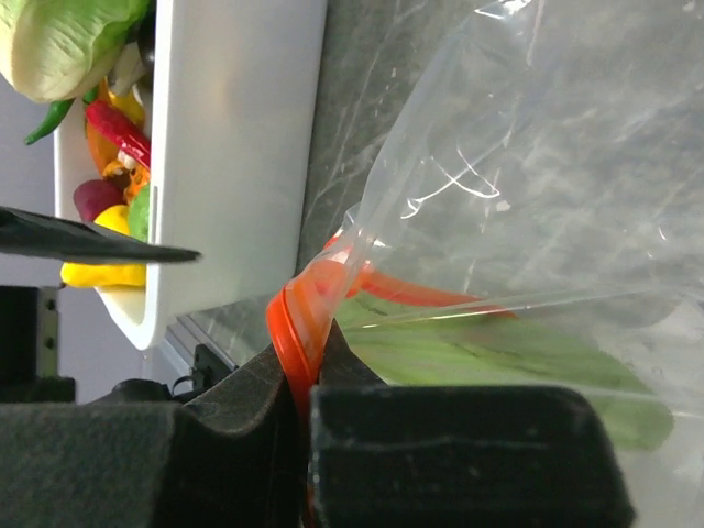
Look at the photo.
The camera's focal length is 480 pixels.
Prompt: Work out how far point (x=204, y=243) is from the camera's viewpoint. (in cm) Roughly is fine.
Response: 34 centimetres

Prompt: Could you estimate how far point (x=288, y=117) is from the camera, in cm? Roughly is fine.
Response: 37 centimetres

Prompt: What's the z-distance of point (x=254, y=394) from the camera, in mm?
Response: 82 millimetres

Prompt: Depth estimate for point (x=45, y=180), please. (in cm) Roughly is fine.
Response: 59 centimetres

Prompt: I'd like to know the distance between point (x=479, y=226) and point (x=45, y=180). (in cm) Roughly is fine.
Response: 56 centimetres

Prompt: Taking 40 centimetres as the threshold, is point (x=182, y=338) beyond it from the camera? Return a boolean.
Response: true

